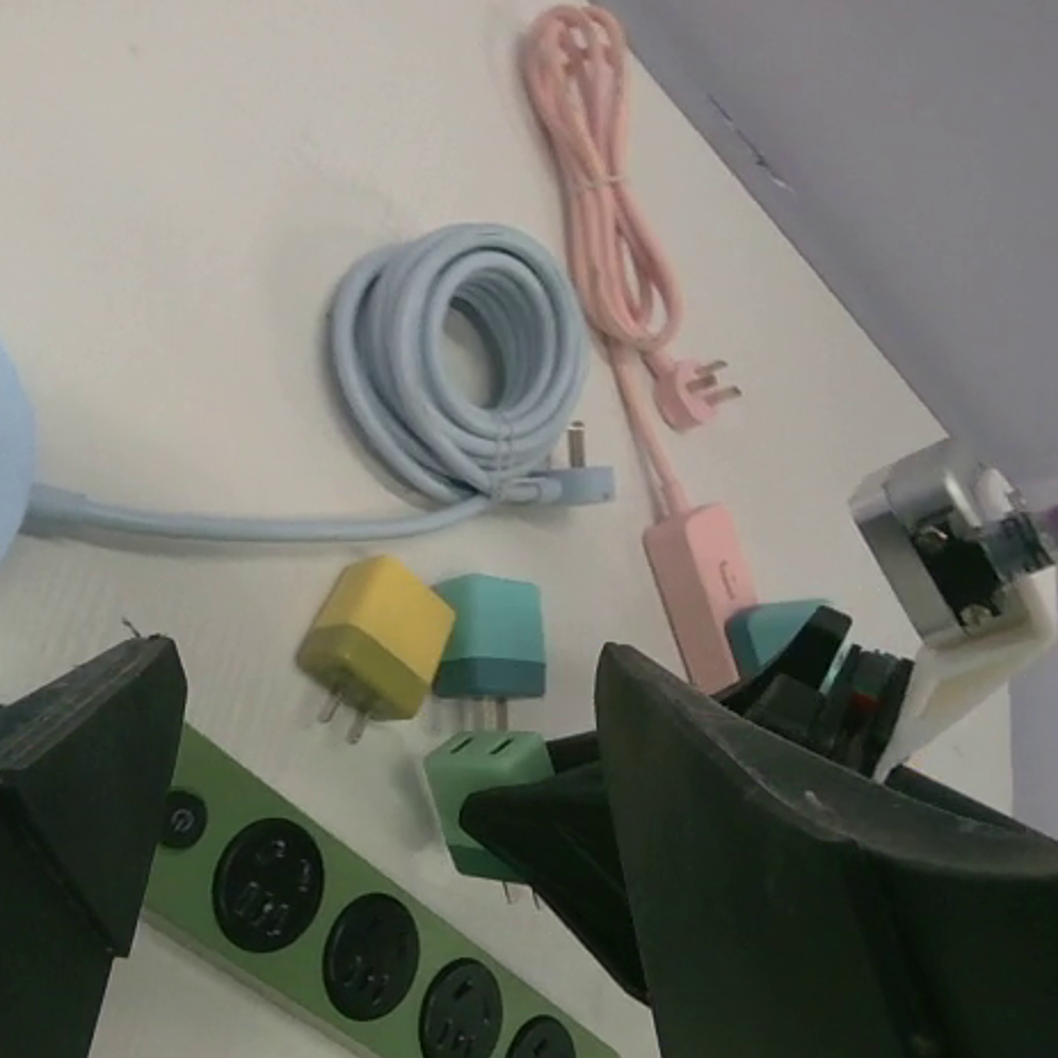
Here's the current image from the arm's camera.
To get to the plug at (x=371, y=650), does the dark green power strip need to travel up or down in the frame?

Up.

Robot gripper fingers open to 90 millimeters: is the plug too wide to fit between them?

No.

